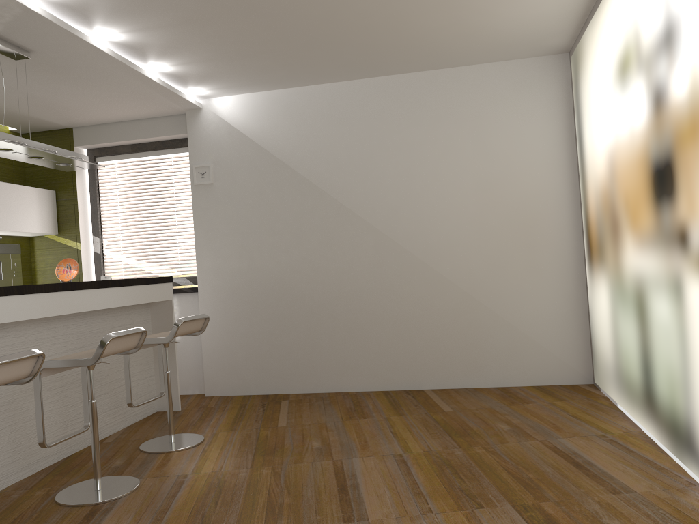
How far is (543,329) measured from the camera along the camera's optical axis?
5.07 meters

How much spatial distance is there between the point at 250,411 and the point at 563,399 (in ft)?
7.99

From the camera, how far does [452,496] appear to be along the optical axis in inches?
112

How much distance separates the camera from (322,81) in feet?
17.5

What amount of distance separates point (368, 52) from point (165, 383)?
9.40ft

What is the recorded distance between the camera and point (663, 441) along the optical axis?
320cm

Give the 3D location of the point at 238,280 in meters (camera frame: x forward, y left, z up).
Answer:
(5.55, 1.02, -0.17)

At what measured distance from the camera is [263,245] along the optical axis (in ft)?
18.1

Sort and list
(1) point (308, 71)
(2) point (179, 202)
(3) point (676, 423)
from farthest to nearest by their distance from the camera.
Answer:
(2) point (179, 202) → (1) point (308, 71) → (3) point (676, 423)

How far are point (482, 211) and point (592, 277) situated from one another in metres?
1.05

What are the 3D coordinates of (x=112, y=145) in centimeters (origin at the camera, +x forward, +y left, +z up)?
(604, 237, 116)

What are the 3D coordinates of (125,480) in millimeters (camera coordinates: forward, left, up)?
(3356, 1243, -1213)

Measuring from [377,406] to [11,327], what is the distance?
103 inches

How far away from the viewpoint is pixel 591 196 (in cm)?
449

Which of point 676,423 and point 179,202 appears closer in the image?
point 676,423

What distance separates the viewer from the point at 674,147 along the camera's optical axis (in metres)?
2.74

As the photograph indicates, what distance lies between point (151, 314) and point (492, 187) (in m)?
3.09

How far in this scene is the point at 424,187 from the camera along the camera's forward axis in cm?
524

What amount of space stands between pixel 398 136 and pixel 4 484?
3.83 m

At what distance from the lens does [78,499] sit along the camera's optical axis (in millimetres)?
3109

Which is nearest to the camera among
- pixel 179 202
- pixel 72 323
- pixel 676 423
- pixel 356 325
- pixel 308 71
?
pixel 676 423

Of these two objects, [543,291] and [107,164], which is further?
[107,164]

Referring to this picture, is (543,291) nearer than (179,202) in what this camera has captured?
Yes
